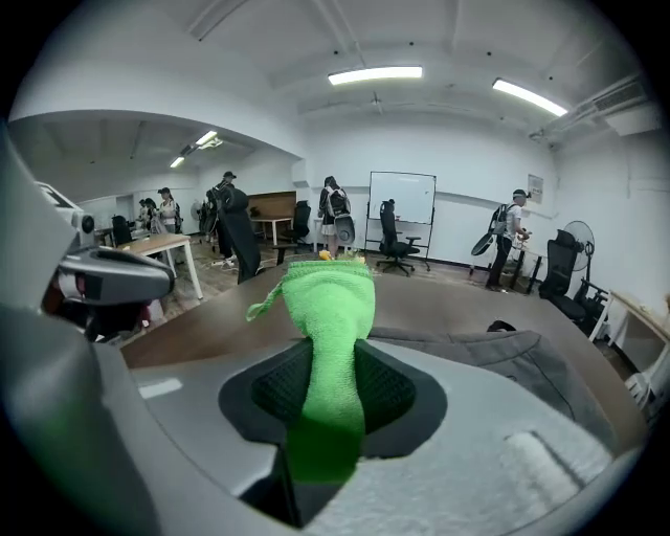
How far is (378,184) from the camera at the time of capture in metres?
2.697

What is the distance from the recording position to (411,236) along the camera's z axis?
291.5 cm

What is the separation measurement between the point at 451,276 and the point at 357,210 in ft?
7.467

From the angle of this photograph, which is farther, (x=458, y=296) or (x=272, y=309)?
(x=458, y=296)

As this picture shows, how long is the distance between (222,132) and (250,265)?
2.135 metres

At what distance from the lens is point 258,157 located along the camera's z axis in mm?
3655

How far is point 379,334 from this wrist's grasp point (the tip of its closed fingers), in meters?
0.148

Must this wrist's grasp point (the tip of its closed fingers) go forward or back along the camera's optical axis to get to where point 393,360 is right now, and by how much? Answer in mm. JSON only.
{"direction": "back", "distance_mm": 41}

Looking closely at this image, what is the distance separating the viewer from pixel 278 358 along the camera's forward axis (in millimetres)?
68

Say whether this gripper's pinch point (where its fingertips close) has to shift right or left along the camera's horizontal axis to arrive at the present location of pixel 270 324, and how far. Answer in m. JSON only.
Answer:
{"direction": "left", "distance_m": 0.135}

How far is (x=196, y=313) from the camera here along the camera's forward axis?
0.309 metres

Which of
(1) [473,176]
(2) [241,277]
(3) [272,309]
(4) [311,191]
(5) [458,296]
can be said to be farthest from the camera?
(4) [311,191]

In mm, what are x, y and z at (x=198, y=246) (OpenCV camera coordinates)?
(-3967, -450, 3729)

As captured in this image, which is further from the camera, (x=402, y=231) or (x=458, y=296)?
(x=402, y=231)

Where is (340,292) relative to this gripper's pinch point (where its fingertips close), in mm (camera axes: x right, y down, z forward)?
(11, -32, 2)

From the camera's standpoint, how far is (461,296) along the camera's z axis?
0.425m

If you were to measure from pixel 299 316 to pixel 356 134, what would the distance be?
3.808 m

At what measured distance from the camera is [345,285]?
0.371 feet

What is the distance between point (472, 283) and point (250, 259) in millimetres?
3110

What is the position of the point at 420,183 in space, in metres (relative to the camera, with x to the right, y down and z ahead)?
(1.498, -1.387, 2.440)

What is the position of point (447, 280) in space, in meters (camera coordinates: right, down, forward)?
(1.833, 0.294, 2.272)

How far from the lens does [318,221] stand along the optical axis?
11.339ft

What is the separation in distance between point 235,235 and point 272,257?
2229 mm

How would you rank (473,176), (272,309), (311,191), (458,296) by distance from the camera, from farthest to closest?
(311,191) → (473,176) → (458,296) → (272,309)

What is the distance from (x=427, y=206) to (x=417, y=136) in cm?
143.7

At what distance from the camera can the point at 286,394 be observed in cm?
6.8

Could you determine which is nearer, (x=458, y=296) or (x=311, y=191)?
(x=458, y=296)
